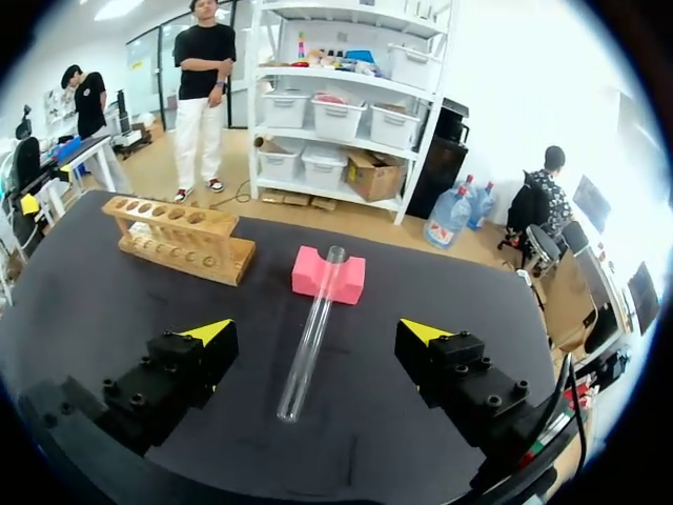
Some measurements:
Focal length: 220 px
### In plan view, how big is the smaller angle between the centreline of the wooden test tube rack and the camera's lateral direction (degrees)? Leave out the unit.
5

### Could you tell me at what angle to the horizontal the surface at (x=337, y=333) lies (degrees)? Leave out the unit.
0

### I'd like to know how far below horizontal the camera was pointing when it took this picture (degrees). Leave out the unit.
46

